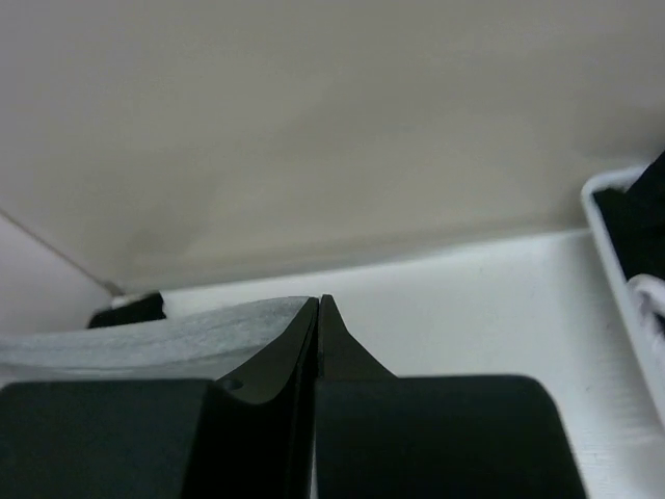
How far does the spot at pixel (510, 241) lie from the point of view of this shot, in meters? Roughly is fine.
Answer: About 0.65 m.
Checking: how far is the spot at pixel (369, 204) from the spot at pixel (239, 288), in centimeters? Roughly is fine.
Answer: About 34 cm.
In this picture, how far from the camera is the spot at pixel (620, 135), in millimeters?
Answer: About 478 mm.
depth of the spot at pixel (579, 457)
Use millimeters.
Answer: About 457 mm.
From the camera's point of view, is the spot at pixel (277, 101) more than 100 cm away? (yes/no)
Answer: No.
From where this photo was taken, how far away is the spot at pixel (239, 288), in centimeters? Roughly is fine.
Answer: About 80 cm.
